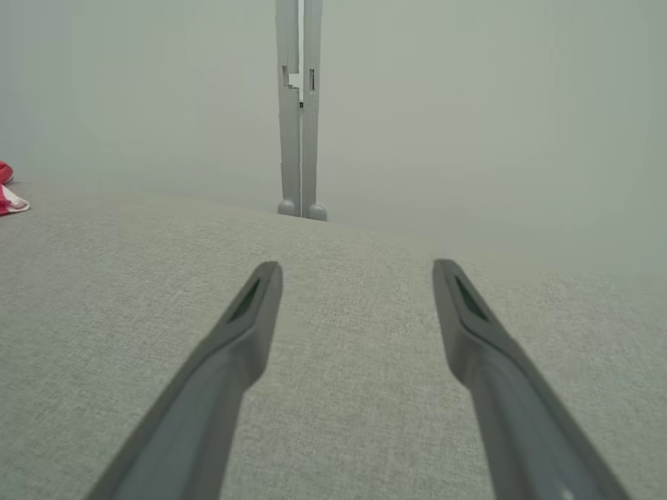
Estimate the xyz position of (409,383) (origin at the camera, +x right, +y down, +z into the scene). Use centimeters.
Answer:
(4.9, 8.7, 24.7)

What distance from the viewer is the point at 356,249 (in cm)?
39.6

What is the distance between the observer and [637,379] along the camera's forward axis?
26.4 cm

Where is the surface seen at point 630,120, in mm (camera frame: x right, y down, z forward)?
(493, -214, 603)

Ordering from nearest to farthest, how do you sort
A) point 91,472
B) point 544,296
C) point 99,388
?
point 91,472 → point 99,388 → point 544,296

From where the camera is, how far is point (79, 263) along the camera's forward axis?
0.34 m

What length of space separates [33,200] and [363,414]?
0.48 meters

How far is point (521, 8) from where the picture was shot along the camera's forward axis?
0.56 meters

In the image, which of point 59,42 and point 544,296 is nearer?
point 544,296

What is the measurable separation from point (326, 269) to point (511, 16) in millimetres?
521

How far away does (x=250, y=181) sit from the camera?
0.81 meters

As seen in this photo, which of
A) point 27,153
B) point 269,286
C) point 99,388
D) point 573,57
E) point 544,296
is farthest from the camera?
point 27,153

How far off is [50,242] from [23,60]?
686mm

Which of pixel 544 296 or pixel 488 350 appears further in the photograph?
pixel 544 296

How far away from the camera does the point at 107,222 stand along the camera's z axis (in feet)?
1.36

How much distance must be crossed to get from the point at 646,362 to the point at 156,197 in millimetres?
541

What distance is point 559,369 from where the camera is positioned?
266 millimetres

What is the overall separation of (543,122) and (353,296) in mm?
531

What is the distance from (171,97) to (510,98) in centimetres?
63.9

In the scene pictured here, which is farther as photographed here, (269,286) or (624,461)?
(624,461)

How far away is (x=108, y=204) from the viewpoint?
1.515 ft

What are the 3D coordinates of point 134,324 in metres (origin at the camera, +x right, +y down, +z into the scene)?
(-0.144, 0.054, 0.278)

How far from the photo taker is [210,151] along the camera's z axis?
79.7 centimetres
